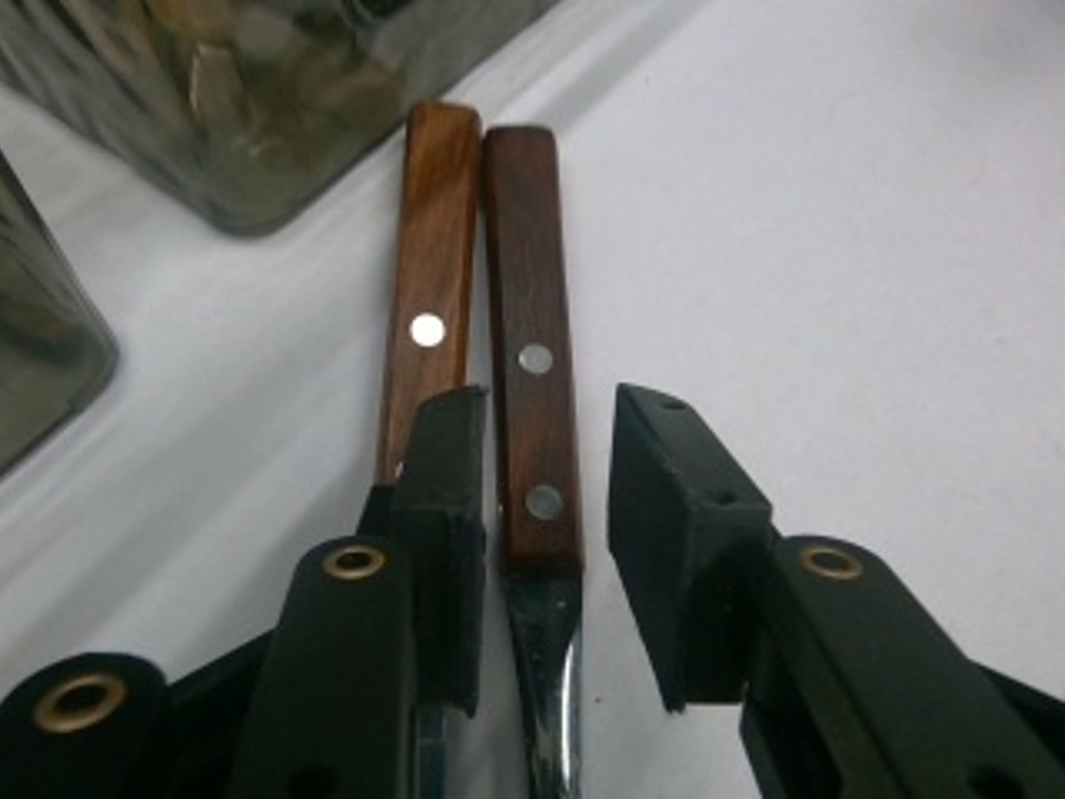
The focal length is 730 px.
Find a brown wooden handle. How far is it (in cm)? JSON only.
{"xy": [537, 487], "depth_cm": 11.8}
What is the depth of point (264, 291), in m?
0.143
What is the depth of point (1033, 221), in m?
0.170
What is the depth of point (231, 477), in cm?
12.5
